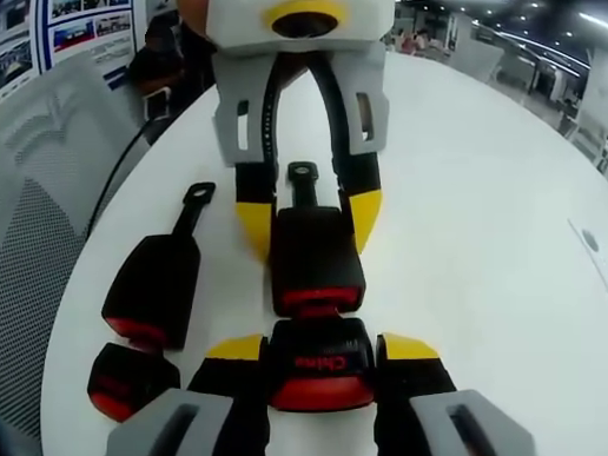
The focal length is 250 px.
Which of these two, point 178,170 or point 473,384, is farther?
point 178,170

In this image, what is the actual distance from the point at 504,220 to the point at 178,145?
405mm

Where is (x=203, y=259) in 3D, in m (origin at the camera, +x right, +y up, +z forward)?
(-0.076, -0.024, 0.177)

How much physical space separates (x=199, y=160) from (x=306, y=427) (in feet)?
0.906

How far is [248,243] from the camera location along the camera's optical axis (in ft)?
0.613

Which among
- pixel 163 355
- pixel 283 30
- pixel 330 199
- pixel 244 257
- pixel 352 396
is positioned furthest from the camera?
pixel 330 199

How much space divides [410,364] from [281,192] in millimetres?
173

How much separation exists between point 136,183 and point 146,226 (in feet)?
0.288

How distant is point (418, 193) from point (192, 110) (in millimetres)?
395

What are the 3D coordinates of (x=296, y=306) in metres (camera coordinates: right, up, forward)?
(-0.004, -0.042, 0.128)

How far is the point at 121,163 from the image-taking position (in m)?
0.252

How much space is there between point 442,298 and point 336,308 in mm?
82

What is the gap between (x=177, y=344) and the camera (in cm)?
11.6

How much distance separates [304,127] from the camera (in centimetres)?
30.7

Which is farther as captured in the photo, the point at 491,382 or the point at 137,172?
the point at 137,172

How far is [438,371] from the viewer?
0.231ft

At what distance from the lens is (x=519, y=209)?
0.208 metres

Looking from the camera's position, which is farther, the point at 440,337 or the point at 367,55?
the point at 440,337

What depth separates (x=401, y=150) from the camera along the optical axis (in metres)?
0.271

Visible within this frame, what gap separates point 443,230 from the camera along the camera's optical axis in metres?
0.190

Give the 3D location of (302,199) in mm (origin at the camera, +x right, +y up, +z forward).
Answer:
(-1, 22, 189)

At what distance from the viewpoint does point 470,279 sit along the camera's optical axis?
0.157 meters

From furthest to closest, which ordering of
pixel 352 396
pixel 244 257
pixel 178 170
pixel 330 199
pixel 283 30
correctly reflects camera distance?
pixel 178 170
pixel 330 199
pixel 244 257
pixel 352 396
pixel 283 30
